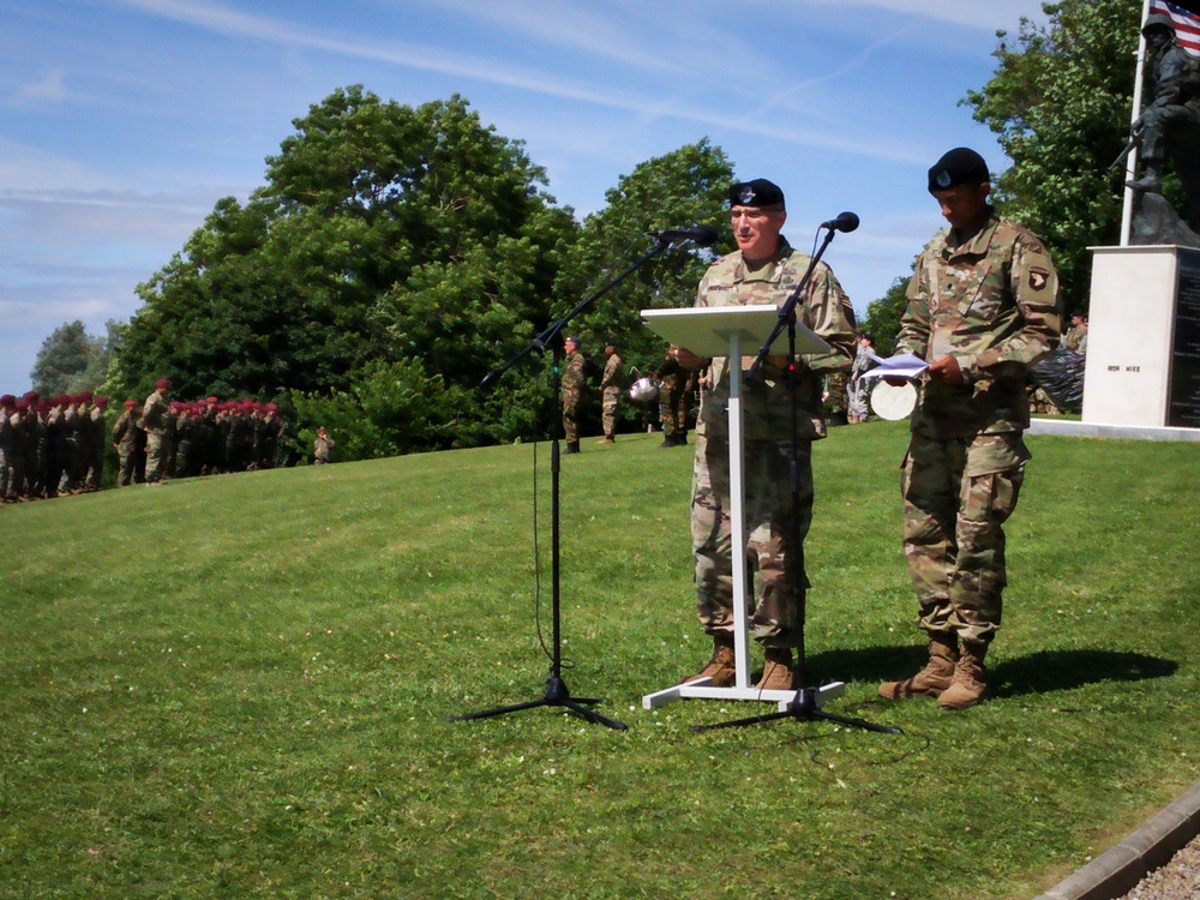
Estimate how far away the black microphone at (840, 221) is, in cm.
624.2
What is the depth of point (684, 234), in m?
6.14
